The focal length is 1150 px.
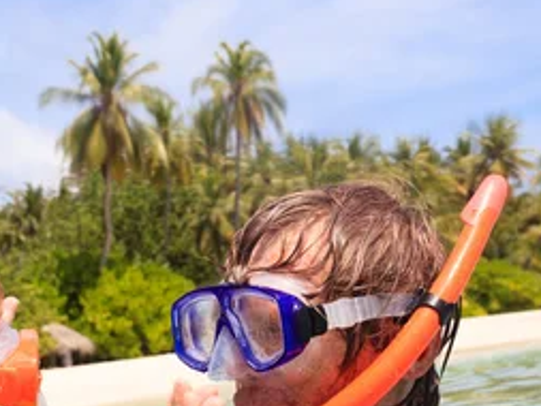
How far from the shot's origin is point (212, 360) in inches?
94.0

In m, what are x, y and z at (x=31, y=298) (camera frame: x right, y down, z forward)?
(-5.60, 2.22, 26.43)

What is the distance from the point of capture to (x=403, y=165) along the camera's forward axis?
166ft

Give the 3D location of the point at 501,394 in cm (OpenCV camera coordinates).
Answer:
(198, 166, 1011)

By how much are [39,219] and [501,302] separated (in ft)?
75.1

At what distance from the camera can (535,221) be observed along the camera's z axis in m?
52.4

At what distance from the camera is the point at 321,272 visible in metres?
2.42

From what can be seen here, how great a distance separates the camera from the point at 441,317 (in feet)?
7.69

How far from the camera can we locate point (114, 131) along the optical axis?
118 feet

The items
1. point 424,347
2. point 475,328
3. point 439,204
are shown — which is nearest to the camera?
point 424,347

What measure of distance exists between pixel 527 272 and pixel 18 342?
140ft

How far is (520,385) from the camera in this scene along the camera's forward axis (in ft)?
36.2

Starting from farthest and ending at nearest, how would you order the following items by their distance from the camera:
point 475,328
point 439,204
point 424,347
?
point 439,204 → point 475,328 → point 424,347

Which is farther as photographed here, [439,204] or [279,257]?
[439,204]

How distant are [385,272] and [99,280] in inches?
1118

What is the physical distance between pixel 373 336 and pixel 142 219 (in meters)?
37.2

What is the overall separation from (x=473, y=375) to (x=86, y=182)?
27.3 m

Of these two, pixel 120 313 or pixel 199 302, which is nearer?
pixel 199 302

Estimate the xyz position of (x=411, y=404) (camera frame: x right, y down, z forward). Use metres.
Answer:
(0.32, 0.45, 2.61)

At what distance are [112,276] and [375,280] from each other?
28139 millimetres

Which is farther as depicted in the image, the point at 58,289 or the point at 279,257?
the point at 58,289

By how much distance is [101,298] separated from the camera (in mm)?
29372

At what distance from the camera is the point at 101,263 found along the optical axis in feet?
111
